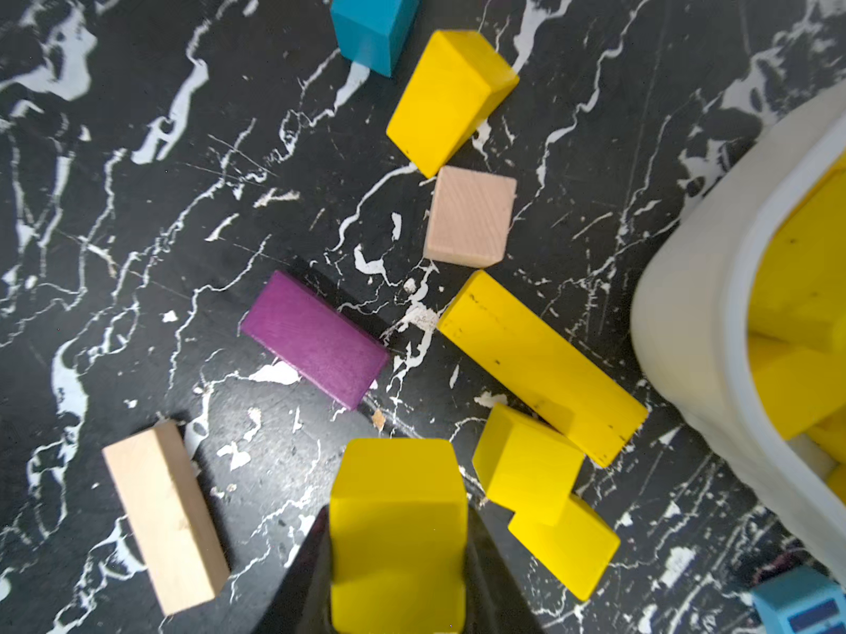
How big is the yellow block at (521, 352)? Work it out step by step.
Actual size ≈ 9.1 cm
Opposite edges: (456, 297), (627, 441)
Size in the image = sqrt((627 - 456)^2 + (441 - 297)^2) = 224 px
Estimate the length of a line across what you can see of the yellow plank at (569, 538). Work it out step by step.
Actual size ≈ 3.1 cm
Opposite edges: (543, 565), (595, 513)
Size in the image = sqrt((595 - 543)^2 + (565 - 513)^2) = 74 px
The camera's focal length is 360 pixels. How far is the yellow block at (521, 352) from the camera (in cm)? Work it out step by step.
Depth = focal length * actual size / size in the image = 360 * 9.1 / 224 = 14.6 cm
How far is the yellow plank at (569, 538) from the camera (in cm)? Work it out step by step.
Depth = focal length * actual size / size in the image = 360 * 3.1 / 74 = 15.1 cm
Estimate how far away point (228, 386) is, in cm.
16.3
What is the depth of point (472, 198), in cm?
13.0
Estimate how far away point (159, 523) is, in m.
0.152
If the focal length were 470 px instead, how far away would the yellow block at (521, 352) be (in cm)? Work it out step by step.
Depth = focal length * actual size / size in the image = 470 * 9.1 / 224 = 19.1 cm
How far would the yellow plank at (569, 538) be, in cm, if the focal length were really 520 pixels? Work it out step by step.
Depth = focal length * actual size / size in the image = 520 * 3.1 / 74 = 21.8 cm
